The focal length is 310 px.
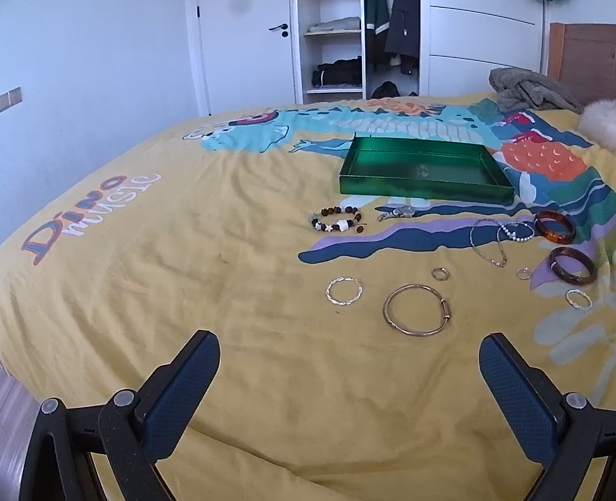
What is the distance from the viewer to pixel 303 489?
0.182 metres

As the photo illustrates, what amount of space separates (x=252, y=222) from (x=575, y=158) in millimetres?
651

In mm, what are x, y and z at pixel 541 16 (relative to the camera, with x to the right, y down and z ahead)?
(1246, -1324, 950)

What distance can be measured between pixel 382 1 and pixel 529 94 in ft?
3.786

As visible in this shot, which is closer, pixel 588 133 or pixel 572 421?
pixel 572 421

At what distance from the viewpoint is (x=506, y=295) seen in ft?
0.951

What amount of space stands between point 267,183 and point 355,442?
47.0 cm

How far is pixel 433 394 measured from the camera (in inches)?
8.98

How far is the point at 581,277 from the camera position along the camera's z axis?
273 millimetres

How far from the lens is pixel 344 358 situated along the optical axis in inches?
10.69

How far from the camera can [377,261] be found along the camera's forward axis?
368mm

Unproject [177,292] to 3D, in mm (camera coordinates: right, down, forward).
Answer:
(-163, 52, 357)

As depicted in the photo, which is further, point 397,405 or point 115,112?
point 115,112

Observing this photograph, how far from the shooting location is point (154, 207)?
1.826 feet

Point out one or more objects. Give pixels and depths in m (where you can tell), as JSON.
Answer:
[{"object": "green tray", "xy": [425, 191], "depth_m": 0.466}, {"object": "gold bangle", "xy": [416, 309]}]

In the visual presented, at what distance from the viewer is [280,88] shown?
2215 mm

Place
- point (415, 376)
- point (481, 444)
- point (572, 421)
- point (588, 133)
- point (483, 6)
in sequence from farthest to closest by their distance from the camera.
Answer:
1. point (483, 6)
2. point (588, 133)
3. point (415, 376)
4. point (481, 444)
5. point (572, 421)

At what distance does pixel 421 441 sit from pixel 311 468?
0.296 feet
